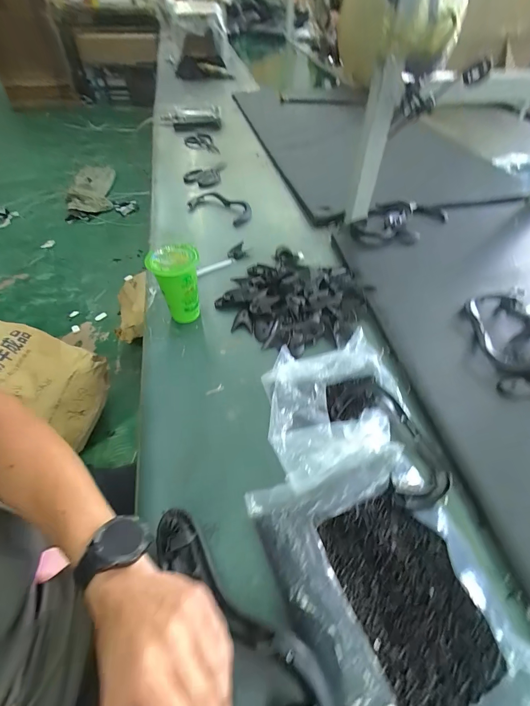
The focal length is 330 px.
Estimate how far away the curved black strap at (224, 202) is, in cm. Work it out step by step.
Edges: (191, 198), (250, 219)
Actual size ≈ 17.5 cm
Size in pixels = √((250 - 191)² + (219 - 198)²) = 63 px
Depth = focal length × actual size / size in pixels = 330 × 17.5 / 63 = 91.7 cm
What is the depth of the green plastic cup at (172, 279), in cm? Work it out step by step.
Edges: (177, 244), (177, 323)
Actual size ≈ 14.7 cm
Size in pixels = 323 - 244 = 79 px
Depth = focal length × actual size / size in pixels = 330 × 14.7 / 79 = 61.4 cm
